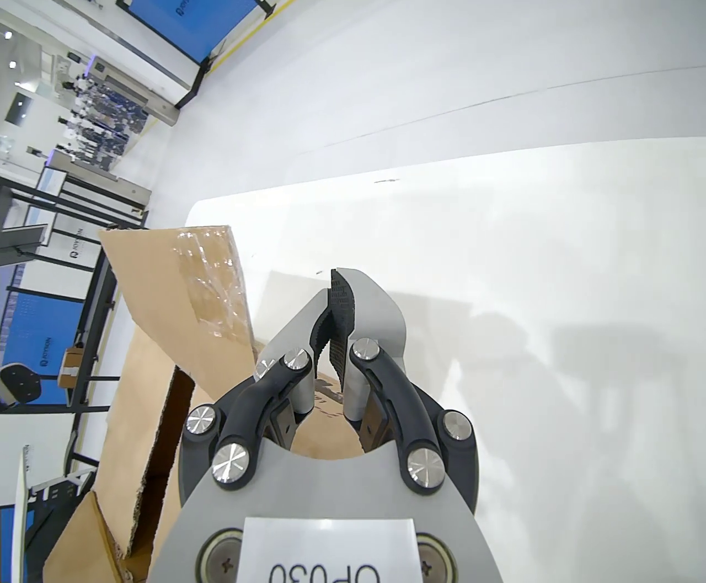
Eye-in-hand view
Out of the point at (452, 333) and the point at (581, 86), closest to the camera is the point at (452, 333).
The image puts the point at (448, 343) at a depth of 24.3 centimetres.
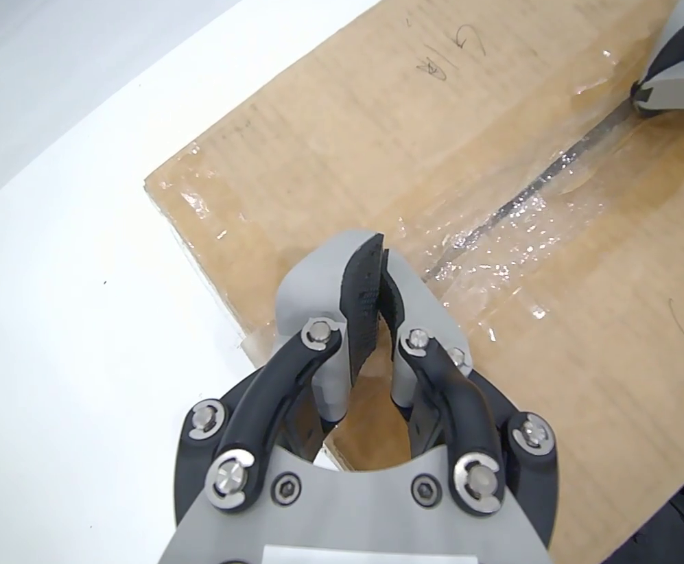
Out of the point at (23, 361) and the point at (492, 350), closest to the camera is the point at (492, 350).
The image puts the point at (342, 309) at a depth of 10.2 centimetres.
